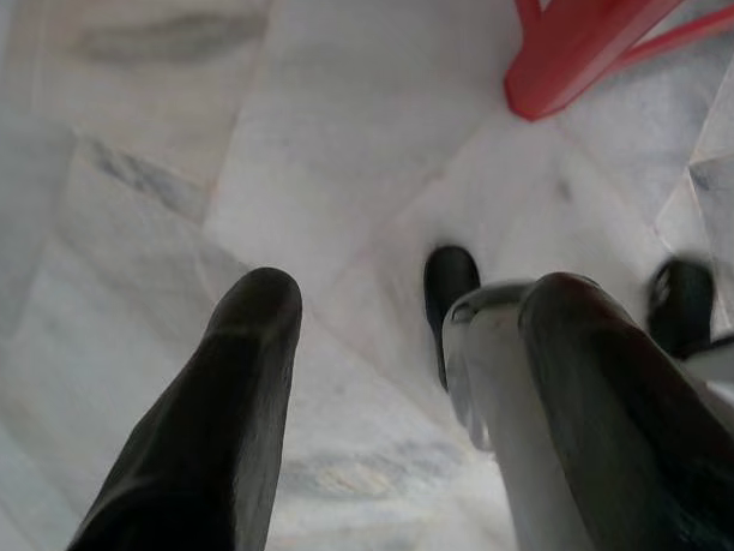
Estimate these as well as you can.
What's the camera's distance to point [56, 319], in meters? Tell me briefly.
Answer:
The z-distance from the camera to point [56, 319] is 0.686m.
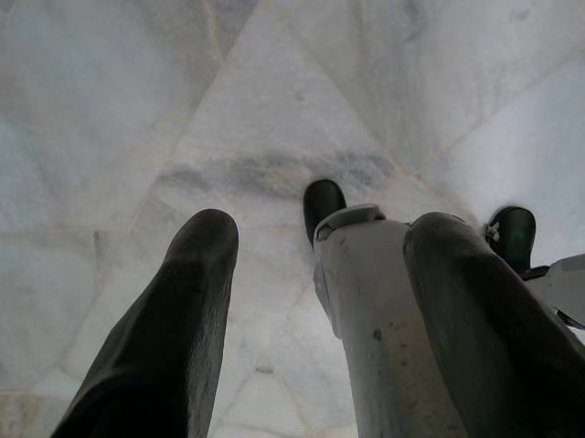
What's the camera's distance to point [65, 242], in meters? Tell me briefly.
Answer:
The z-distance from the camera to point [65, 242] is 0.645m.
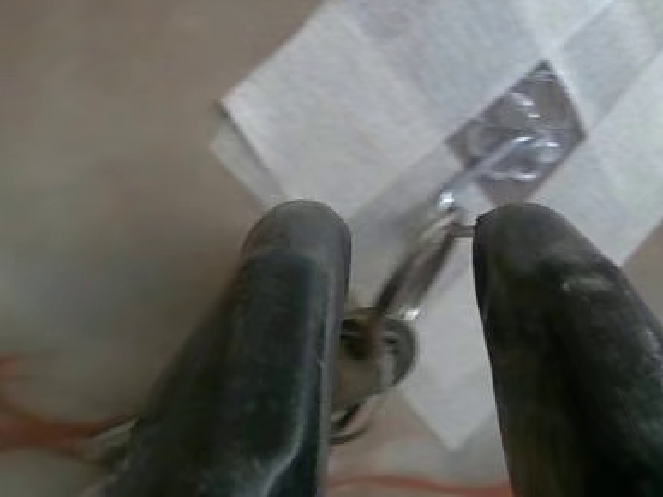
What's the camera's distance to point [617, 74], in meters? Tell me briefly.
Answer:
The z-distance from the camera to point [617, 74] is 0.133m.
